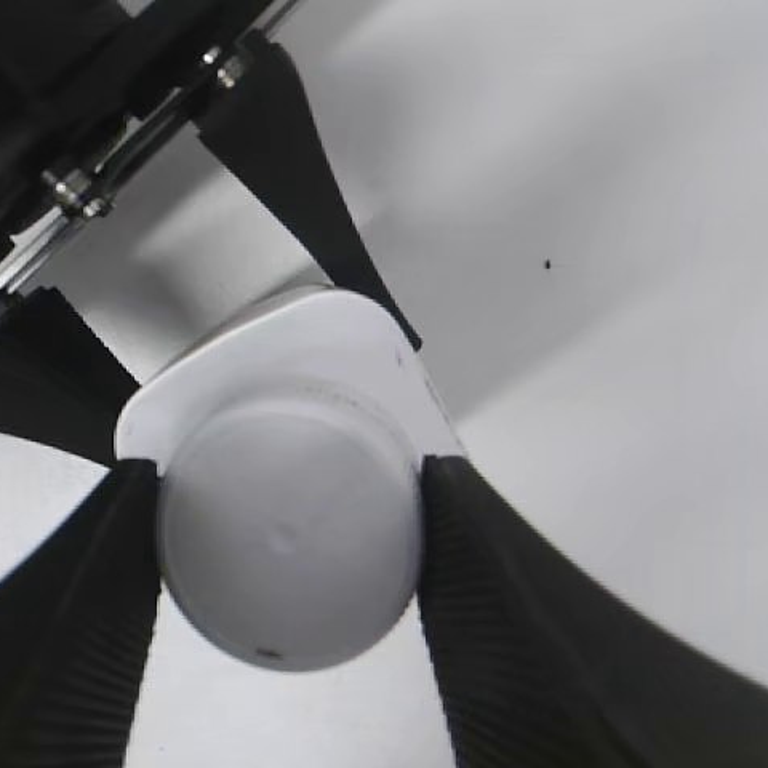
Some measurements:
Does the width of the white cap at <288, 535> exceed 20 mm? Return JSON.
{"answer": true}

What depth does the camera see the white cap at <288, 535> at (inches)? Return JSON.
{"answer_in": 4.1}

